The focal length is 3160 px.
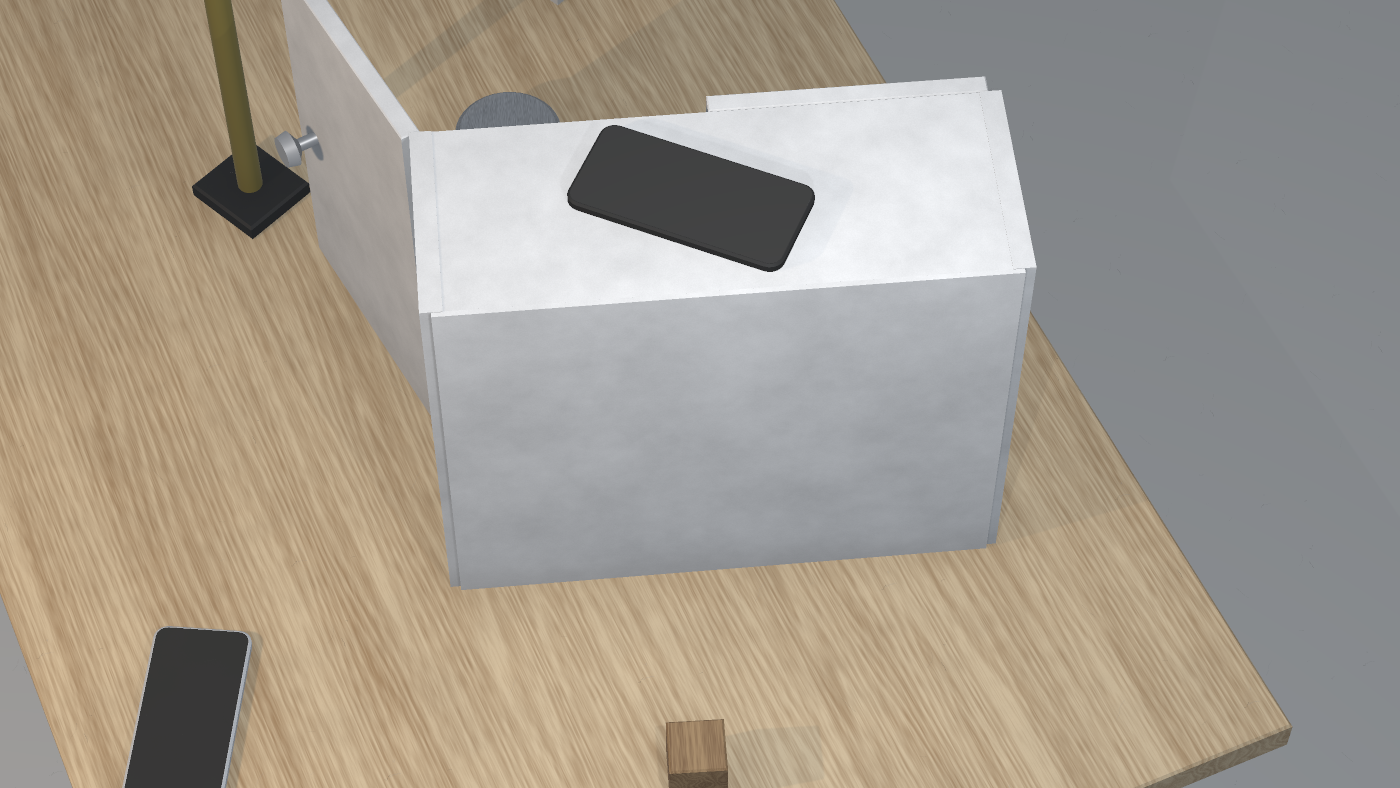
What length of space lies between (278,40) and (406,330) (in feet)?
1.276

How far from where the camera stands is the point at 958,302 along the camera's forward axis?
2.078m

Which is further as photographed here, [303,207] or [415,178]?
[303,207]

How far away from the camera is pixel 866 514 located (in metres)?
2.278

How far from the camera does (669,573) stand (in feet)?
7.605

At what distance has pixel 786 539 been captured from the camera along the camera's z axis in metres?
2.295

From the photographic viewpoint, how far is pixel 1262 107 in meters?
3.421

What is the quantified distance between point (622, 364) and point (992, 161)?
11.13 inches

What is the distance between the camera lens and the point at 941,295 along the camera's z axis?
207.0 centimetres

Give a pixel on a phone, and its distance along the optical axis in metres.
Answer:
[691, 198], 2.083 metres

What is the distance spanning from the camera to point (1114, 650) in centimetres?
228.2

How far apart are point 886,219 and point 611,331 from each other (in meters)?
0.196

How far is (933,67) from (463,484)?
1389 millimetres

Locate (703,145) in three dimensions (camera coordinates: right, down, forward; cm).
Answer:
(0.2, -16.7, 212.0)

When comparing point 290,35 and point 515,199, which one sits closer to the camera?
point 515,199

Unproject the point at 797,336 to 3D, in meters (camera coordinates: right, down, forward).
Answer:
(0.065, -0.038, 2.092)

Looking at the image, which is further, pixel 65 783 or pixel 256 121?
pixel 65 783

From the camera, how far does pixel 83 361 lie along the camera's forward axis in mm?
2427
